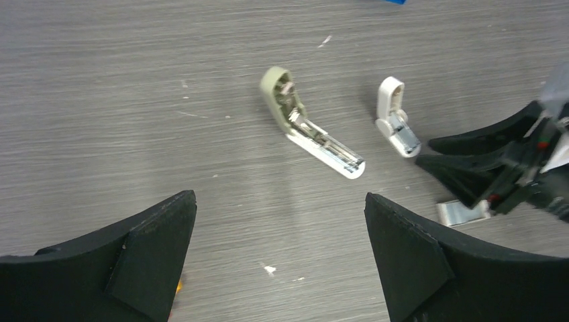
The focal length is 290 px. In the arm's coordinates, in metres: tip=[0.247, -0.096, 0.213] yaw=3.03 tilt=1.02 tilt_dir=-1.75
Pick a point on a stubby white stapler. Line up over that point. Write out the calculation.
Stubby white stapler: at (392, 125)
Where the gripper would land: (264, 201)
Error right in the picture ≈ 0.154 m
Error up in the picture ≈ 0.091 m
Picture right, in the arm's axes = (cos(yaw), sin(yaw)) = (cos(3.03), sin(3.03)) = (-0.994, 0.111)
Picture up, in the arm's axes = (-sin(yaw), cos(yaw)) = (-0.111, -0.994)
Move = error right · picture right + error up · picture up = 0.154 · (-0.994, 0.111) + 0.091 · (-0.111, -0.994) = (-0.163, -0.073) m
Target = tip + move = (0.247, -0.096) + (-0.163, -0.073) = (0.084, -0.169) m
Length of the move = √((-0.163)² + (-0.073)²) = 0.179 m
Lined up to begin with (within 0.02 m)? 0.179 ≥ 0.02, so no
